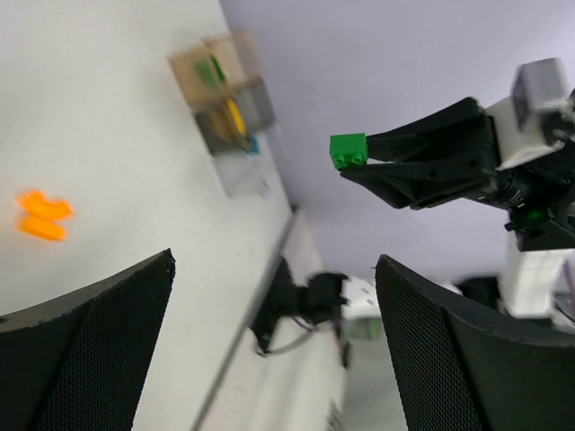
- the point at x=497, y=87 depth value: 64.6 cm.
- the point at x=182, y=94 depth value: 50.9 cm.
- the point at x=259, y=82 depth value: 62.5 cm.
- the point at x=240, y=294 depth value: 59.2 cm.
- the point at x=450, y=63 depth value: 64.3 cm.
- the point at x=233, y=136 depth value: 52.8 cm.
